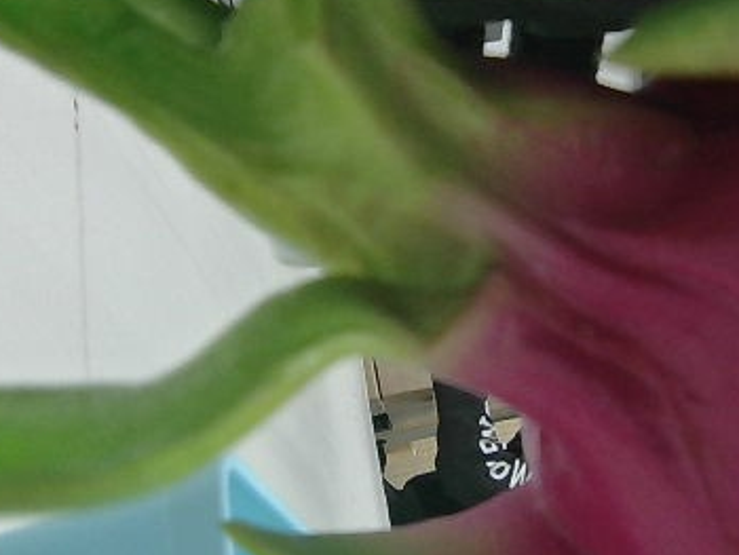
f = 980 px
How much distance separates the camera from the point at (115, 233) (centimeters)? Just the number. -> 52.2
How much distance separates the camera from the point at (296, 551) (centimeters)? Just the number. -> 12.9
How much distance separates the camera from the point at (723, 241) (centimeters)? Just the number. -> 8.9
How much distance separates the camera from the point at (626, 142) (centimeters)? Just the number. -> 9.3
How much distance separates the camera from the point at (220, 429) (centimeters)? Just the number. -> 10.1
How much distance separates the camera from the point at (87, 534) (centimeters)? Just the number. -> 24.6
